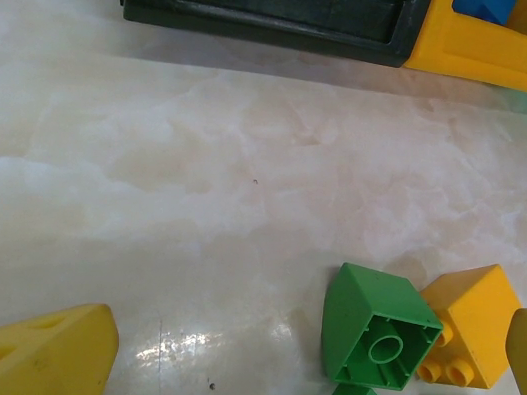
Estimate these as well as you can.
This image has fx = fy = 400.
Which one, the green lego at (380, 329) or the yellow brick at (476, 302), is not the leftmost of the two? the yellow brick
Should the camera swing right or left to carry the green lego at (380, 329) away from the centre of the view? left
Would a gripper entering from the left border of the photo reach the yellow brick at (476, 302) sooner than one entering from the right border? no
